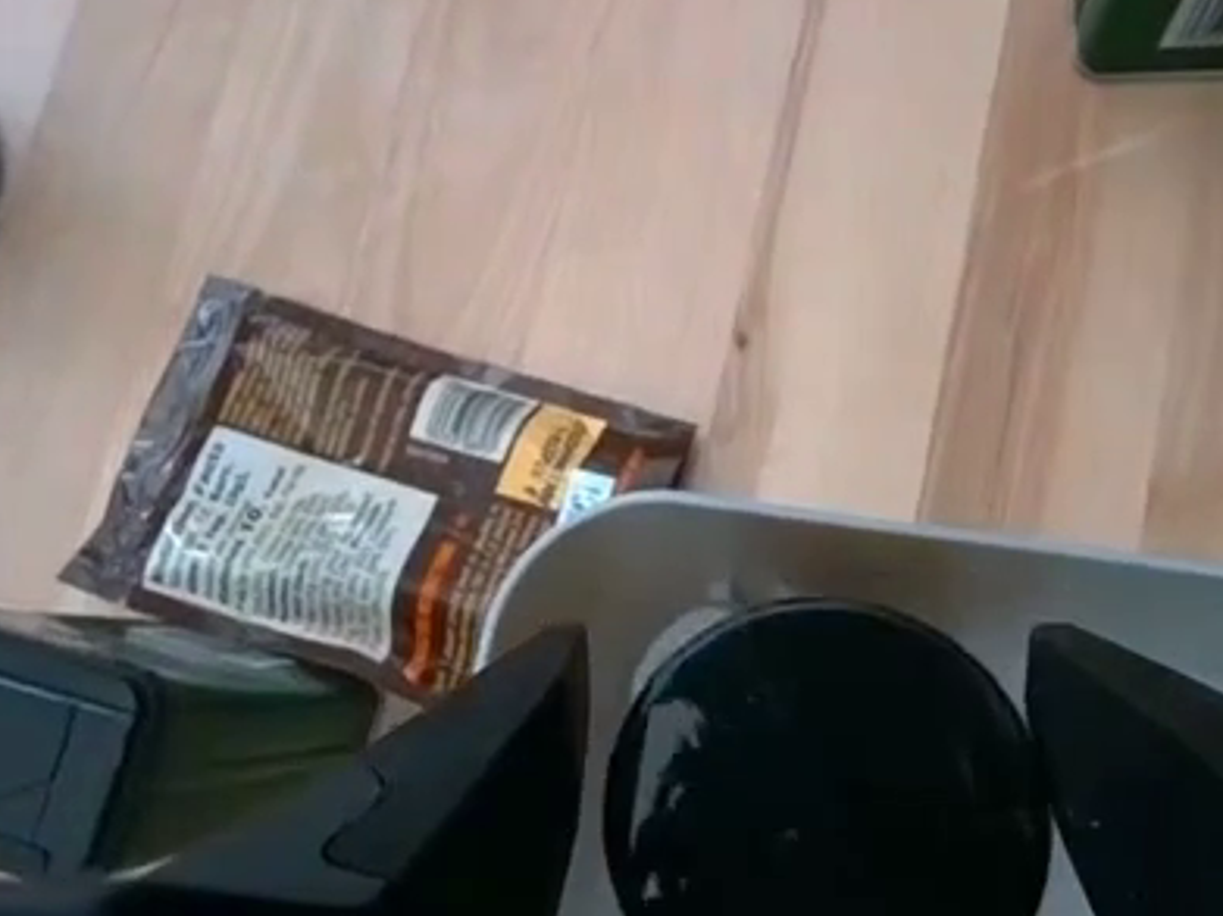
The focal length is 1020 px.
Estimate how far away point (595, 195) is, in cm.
23.7
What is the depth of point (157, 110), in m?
0.25
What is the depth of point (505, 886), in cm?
7.8
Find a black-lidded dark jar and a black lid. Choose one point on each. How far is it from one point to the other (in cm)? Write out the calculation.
Black-lidded dark jar: pixel (824, 820), depth ~ 9.9 cm
Black lid: pixel (636, 836), depth ~ 10.0 cm
Gap in the image plane ~ 1.8 cm
Depth gap = 10.0 - 9.9 = 0.1 cm
Straight-line distance = sqrt(gap in the image plane**2 + depth gap**2) = sqrt(1.8**2 + 0.1**2) = 1.8 cm
